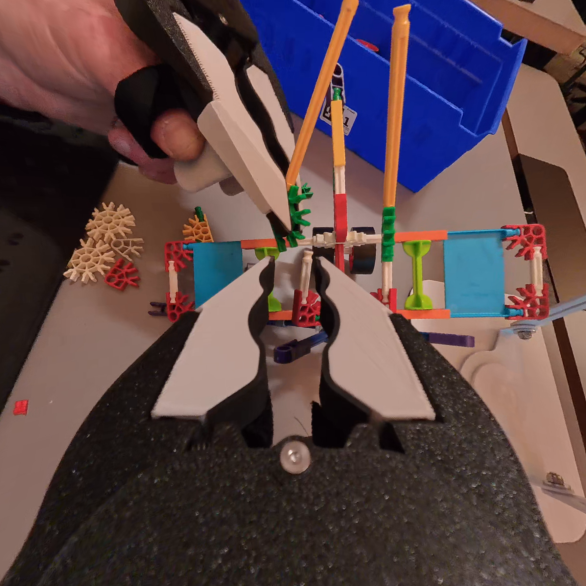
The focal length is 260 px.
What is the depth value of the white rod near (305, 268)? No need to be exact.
165 mm.
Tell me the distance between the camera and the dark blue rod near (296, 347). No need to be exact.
160 mm.
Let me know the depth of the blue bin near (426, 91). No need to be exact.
229 mm.
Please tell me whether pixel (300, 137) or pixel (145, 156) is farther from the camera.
Pixel (145, 156).
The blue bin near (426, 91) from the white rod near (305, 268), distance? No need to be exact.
208 mm.
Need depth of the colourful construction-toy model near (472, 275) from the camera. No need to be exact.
172 mm.
